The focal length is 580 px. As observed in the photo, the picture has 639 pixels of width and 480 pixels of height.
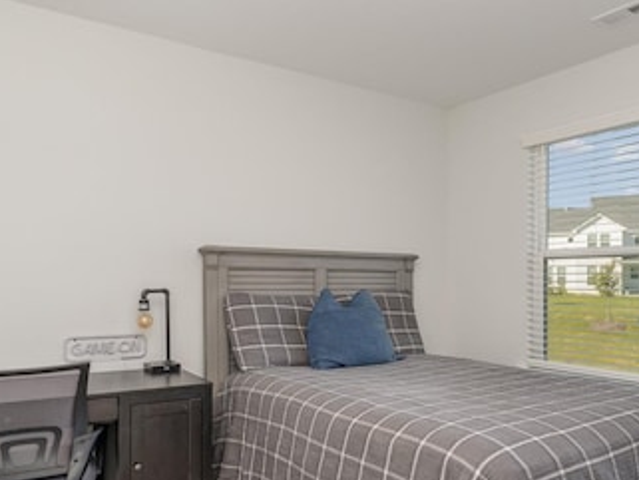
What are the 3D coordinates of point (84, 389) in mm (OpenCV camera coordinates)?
(-894, 580, 2272)

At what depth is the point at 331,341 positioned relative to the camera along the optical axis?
10.3 feet

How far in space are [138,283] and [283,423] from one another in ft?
3.75

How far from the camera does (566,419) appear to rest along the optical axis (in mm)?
1916

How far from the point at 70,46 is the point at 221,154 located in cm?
90

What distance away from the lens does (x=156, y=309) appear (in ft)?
10.4

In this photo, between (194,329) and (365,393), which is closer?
(365,393)

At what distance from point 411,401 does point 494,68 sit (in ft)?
7.36

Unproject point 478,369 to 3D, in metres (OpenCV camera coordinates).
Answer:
(0.86, 0.70, 3.04)

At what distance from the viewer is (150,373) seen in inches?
114

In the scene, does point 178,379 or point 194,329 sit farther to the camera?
point 194,329

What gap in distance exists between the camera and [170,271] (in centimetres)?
323

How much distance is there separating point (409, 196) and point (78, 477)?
2.77 meters

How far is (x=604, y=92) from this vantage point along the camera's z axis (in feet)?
10.8

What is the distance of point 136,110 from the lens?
3.21m

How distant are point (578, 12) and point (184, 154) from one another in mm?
2150

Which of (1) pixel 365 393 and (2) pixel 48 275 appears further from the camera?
(2) pixel 48 275

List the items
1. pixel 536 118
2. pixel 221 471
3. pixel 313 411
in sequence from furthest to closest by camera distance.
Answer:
pixel 536 118, pixel 221 471, pixel 313 411

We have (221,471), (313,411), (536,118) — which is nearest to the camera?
(313,411)

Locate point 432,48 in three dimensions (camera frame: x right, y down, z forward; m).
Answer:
(0.65, -1.06, 3.32)

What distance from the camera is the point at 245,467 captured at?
9.07 ft

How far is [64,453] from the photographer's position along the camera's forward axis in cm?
226

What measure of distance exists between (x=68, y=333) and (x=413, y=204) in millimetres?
2398
